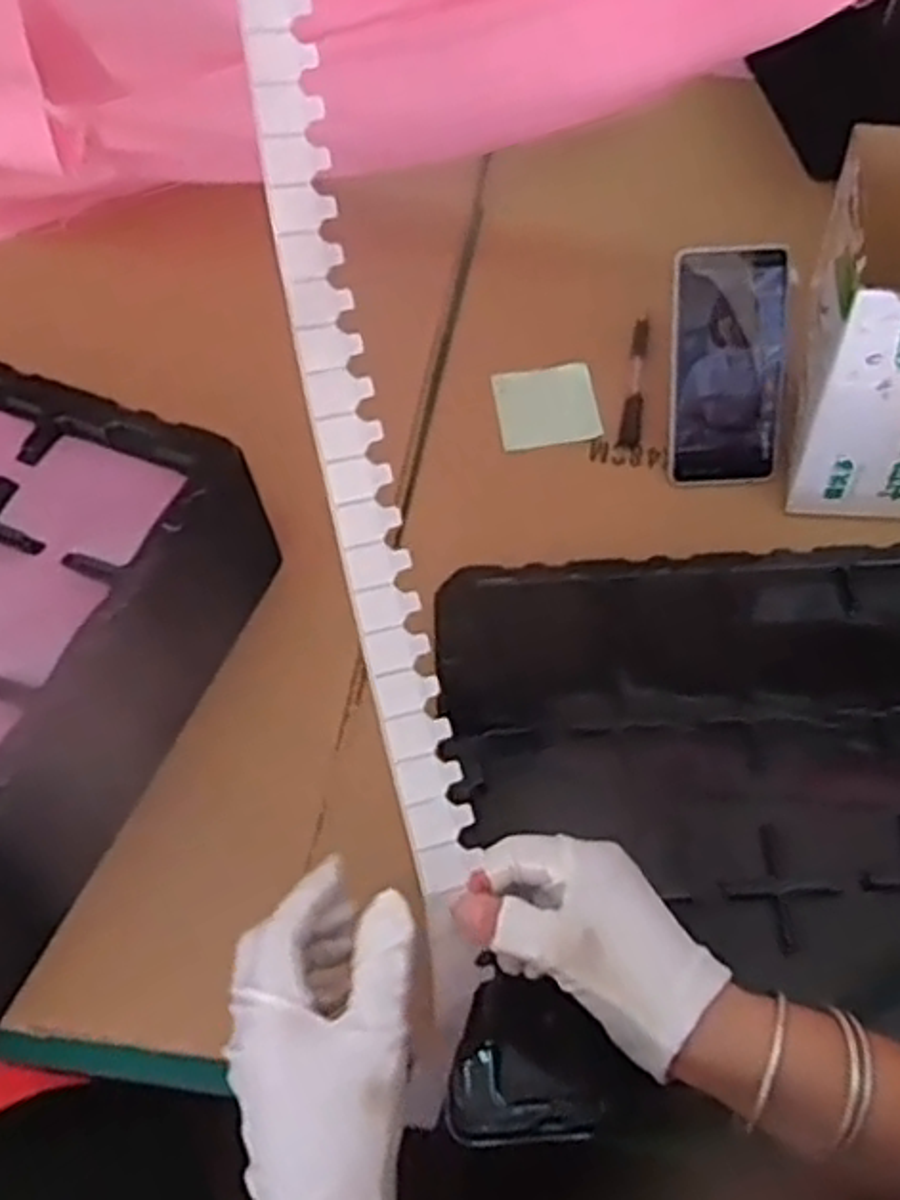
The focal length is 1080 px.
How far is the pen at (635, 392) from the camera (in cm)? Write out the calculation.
Opposite edges: (647, 318), (626, 451)
Real size parallel to the image plane ~ 10.5 cm
Size in pixels = sqrt((647 - 626)**2 + (451 - 318)**2) = 135 px
Depth = focal length * real size / size in pixels = 1080 * 10.5 / 135 = 84.0 cm
